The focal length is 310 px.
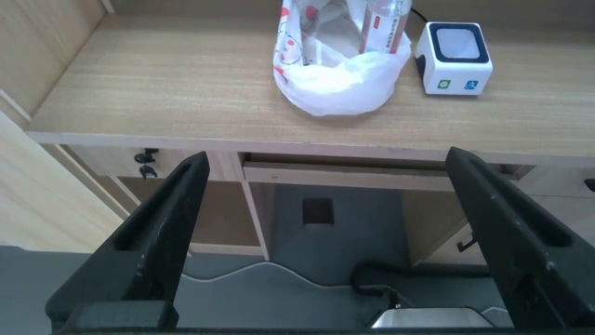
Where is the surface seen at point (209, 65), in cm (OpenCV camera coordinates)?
(-15.3, -19.6, 54.9)

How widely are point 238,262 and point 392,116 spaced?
31.40 inches

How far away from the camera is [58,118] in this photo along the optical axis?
47.7 cm

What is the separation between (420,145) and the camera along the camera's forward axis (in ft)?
1.505

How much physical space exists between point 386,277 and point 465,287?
266 millimetres

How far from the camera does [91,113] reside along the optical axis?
18.97 inches

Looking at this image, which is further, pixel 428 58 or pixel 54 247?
pixel 54 247

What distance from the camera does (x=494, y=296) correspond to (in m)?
1.035

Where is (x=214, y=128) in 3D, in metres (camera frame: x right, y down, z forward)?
(-0.123, -0.071, 0.469)

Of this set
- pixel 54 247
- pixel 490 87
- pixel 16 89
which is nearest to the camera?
pixel 16 89

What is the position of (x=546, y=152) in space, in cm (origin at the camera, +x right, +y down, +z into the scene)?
(37.3, -3.6, 45.6)

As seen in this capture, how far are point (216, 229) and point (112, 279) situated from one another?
0.969 metres

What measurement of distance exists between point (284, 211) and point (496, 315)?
0.787m

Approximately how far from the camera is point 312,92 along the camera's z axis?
44.0cm

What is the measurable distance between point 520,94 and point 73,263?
137.0 cm

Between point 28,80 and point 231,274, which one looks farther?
point 231,274

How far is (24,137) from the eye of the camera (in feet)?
1.619

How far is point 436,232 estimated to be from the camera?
0.874 metres

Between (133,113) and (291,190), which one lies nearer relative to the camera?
(133,113)

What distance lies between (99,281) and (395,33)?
0.436 meters

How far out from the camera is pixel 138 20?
626mm

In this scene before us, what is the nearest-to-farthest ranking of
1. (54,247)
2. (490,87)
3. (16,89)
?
(16,89), (490,87), (54,247)

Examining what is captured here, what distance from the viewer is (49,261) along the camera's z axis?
1085 millimetres
